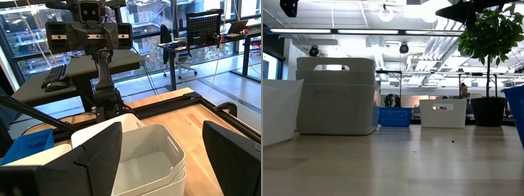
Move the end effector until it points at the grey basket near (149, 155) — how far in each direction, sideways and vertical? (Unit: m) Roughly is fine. Left: 0.01 metres; down: 0.26 metres.
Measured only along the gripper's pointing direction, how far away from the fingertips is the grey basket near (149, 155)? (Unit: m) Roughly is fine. 0.30 metres.
